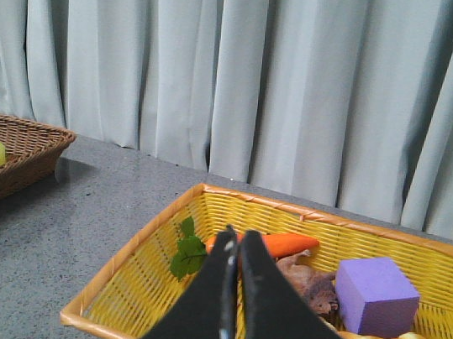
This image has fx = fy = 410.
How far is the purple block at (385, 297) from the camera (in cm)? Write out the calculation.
Actual size ≈ 8.1 cm
Edge pixels: (337, 297), (419, 297)
Size in pixels = 419 − 337 = 82 px
Distance from the camera = focal length × actual size / size in pixels = 410 × 8.1 / 82 = 40.5 cm
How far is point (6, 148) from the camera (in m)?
0.71
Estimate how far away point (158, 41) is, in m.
0.75
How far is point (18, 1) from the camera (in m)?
0.82
